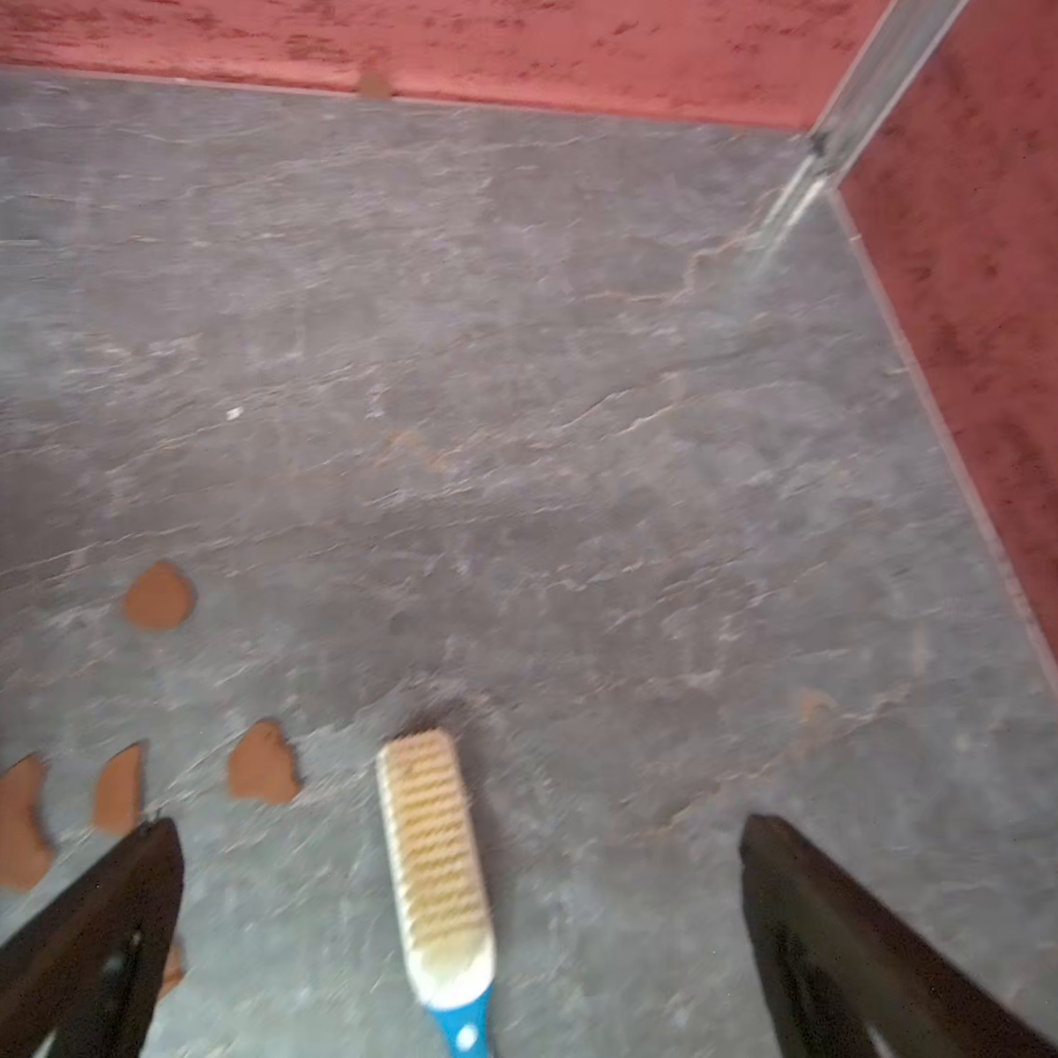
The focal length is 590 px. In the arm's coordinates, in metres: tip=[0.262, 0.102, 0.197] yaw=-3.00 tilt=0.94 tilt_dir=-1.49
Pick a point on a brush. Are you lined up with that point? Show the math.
Brush: pixel (436, 862)
Spot straight below the gripper: (430, 853)
Error right in the picture ≈ 0.003 m
Error up in the picture ≈ -0.002 m
Picture right, in the arm's axes = (cos(yaw), sin(yaw)) = (cos(-3.00), sin(-3.00)) = (-0.990, -0.141)
Picture up, in the arm's axes = (-sin(yaw), cos(yaw)) = (0.141, -0.990)
Move = error right * picture right + error up * picture up = 0.003 * (-0.990, -0.141) + (-0.002) * (0.141, -0.990) = (-0.003, 0.002) m
Goal = tip + move = (0.262, 0.102) + (-0.003, 0.002) = (0.259, 0.104) m
Length of the move = sqrt((-0.003)^2 + 0.002^2) = 0.004 m
Lined up (within 0.02 m)? 0.004 < 0.02, so yes
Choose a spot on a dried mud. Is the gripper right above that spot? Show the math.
Dried mud: pixel (264, 762)
Spot straight below the gripper: (430, 853)
Error right in the picture ≈ -0.074 m
Error up in the picture ≈ 0.033 m
Picture right, in the arm's axes = (cos(yaw), sin(yaw)) = (cos(-3.00), sin(-3.00)) = (-0.990, -0.141)
Picture up, in the arm's axes = (-sin(yaw), cos(yaw)) = (0.141, -0.990)
Move = error right * picture right + error up * picture up = -0.074 * (-0.990, -0.141) + 0.033 * (0.141, -0.990) = (0.078, -0.022) m
Goal = tip + move = (0.262, 0.102) + (0.078, -0.022) = (0.340, 0.080) m
Length of the move = sqrt(0.078^2 + (-0.022)^2) = 0.081 m
Lined up (within 0.02 m)? 0.081 >= 0.02, so no
